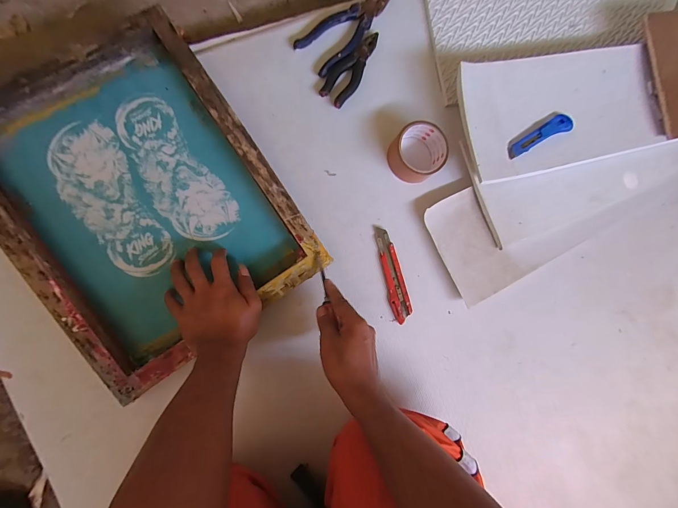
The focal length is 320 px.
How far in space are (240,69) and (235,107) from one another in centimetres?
6.1

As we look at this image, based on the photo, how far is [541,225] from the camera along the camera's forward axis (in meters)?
0.557

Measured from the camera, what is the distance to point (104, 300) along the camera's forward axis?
457 millimetres

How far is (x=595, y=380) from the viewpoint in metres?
0.578

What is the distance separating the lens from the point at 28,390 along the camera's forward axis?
445 millimetres

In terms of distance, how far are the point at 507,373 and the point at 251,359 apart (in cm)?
44.1

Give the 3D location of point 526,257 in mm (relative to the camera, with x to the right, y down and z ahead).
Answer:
(328, 5, 554)

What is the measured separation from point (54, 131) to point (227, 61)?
27.1 cm

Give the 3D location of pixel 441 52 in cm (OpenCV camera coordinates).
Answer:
(17.8, -35.0, 55.1)

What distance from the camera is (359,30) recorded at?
52.7cm

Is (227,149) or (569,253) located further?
(569,253)

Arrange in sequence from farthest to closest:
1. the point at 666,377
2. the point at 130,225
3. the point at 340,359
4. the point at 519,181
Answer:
1. the point at 666,377
2. the point at 519,181
3. the point at 130,225
4. the point at 340,359

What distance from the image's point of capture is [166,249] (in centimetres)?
48.6

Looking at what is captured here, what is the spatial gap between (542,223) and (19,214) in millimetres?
808

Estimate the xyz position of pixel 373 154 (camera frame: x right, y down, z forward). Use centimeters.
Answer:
(6.0, -17.1, 54.2)

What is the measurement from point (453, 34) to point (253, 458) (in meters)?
0.770

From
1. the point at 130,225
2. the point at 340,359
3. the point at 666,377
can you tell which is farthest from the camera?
the point at 666,377

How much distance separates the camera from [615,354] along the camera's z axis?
1.934 feet

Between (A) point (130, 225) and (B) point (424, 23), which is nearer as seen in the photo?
(A) point (130, 225)

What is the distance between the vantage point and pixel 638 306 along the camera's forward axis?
1.954ft

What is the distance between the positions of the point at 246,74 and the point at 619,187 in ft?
2.244

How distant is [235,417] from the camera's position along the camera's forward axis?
1.571 ft

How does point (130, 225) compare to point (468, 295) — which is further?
point (468, 295)
